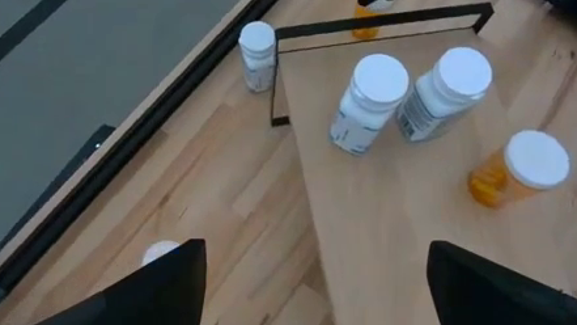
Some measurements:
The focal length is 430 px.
Query: How wide is the white cap at <535, 152> from the gripper's point of view?
Result: 44 mm
Query: Set the gripper width for the white bottle at <376, 93>: how wide is it?
Result: 38 mm
Query: Say the depth of the white bottle at <376, 93>.
Result: 293 mm
Query: What's the camera depth reading for the white cap at <535, 152>?
Result: 301 mm
